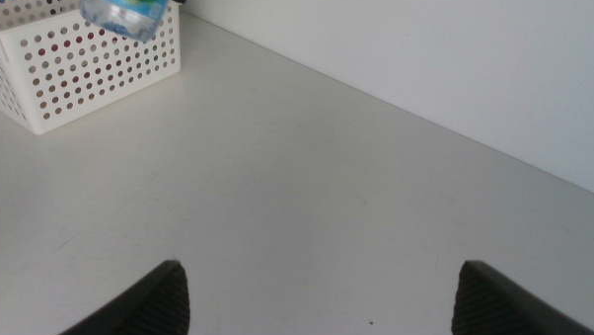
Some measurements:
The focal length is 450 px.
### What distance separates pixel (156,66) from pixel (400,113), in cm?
Roughly 37.2cm in a straight line.

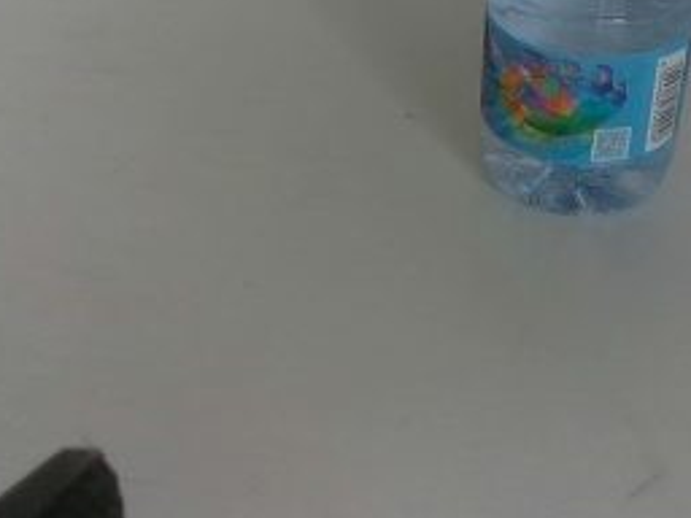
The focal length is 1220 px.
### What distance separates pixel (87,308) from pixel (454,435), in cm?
Roughly 11.3cm in a straight line.

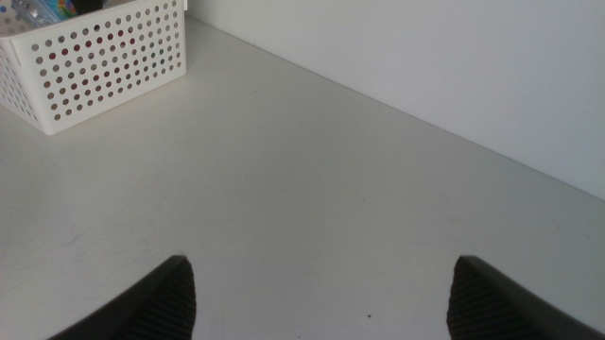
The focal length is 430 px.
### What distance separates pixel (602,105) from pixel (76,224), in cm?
Roughly 61.0cm in a straight line.

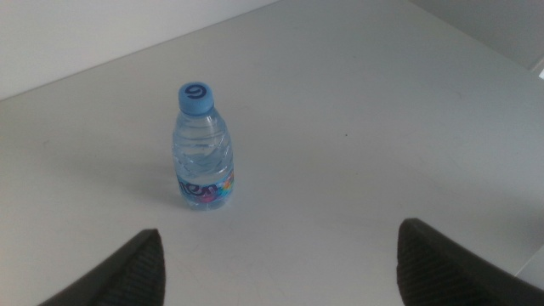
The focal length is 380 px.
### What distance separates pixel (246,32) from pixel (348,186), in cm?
Roughly 38.2cm in a straight line.

